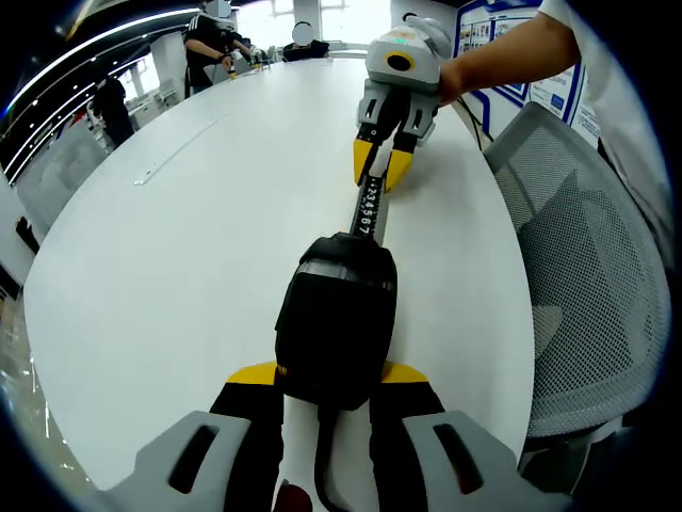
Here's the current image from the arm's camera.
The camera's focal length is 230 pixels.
Question: Please report the distance between the lens and point (322, 214). I need it in centimetres.
Answer: 21.6 cm

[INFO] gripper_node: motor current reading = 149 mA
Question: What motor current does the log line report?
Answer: 149 mA

Question: point (431, 292) vs the point @ (336, 321), which is further away
Answer: Point (431, 292)

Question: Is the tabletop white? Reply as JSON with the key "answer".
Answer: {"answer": "yes"}

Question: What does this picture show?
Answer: A fisheye view across a long white table, where a gripper with yellow tips holds a black object while a hand-held gripper at the other end holds a numbered strip attached to it.

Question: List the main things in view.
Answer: Table, grippers, black object, numbered strip, mesh chair, people, windows

